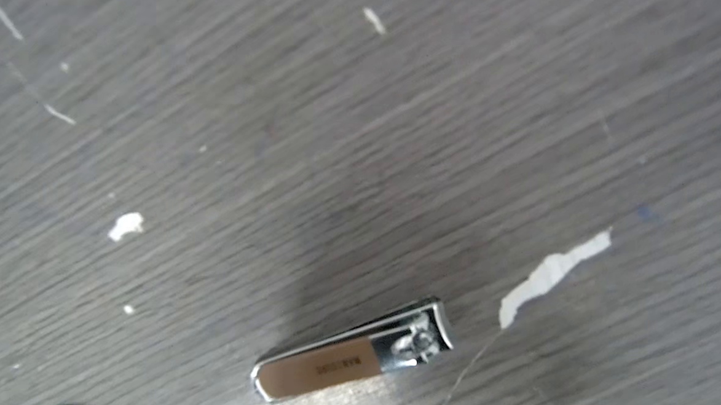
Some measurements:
### In the real world, how wide is the small clipper located at column 401, row 340 (centimeters)? Reply in plain English.
1.2 centimeters, roughly.

### Compute the real length of the small clipper located at column 401, row 340. Measure in centimeters. Reply in plain English.
5.7 centimeters or so.

